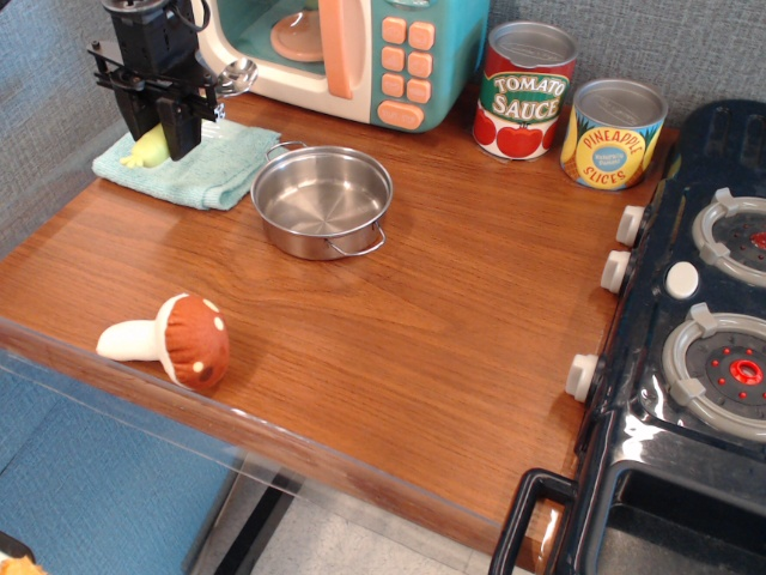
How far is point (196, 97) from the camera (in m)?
0.489
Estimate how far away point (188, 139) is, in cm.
51.8
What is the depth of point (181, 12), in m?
0.475
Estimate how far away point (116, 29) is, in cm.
46.3
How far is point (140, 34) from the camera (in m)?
0.456
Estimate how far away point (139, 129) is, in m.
0.517
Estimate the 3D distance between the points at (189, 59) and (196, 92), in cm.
2.2
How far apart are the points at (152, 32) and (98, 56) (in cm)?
6.0
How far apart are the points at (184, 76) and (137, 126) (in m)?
0.065
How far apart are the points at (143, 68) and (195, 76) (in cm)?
3.5
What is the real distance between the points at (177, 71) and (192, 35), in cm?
3.3
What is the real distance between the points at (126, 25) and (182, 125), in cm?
7.0
